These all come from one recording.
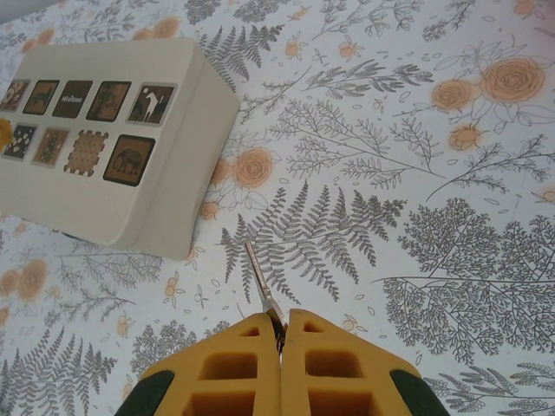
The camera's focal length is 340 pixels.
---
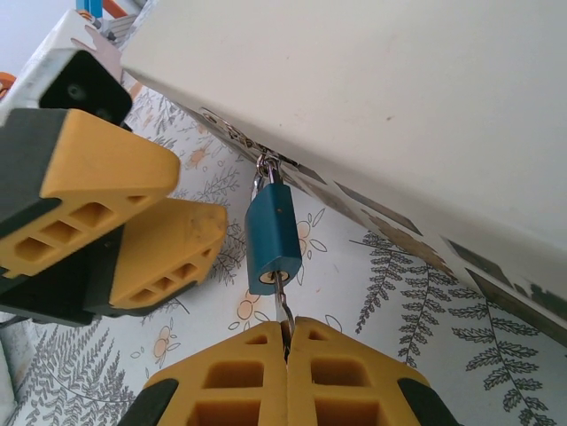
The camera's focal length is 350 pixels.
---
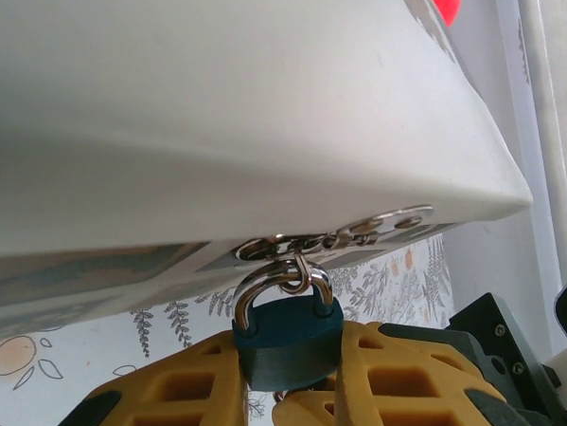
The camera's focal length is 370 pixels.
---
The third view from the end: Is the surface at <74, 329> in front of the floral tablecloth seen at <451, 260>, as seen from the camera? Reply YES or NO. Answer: NO
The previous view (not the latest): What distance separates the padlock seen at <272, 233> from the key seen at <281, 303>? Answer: 0.8 inches
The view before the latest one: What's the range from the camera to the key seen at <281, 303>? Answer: 3.7 inches
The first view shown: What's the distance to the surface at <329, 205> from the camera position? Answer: 10.9 inches
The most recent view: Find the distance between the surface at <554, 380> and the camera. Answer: 5.6 inches
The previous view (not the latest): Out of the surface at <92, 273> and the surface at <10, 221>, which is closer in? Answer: The surface at <10, 221>
